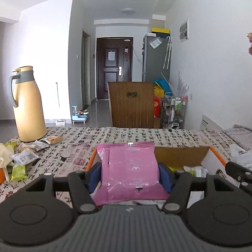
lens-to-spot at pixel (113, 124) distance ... 1160 millimeters.
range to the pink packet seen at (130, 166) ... 133 millimeters.
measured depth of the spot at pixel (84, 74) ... 3544 millimeters.
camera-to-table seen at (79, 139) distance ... 555 millimeters.
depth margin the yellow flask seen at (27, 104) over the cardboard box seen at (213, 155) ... 131 millimeters.
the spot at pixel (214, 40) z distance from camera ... 1083 millimeters.
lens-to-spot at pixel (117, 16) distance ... 3331 millimeters.
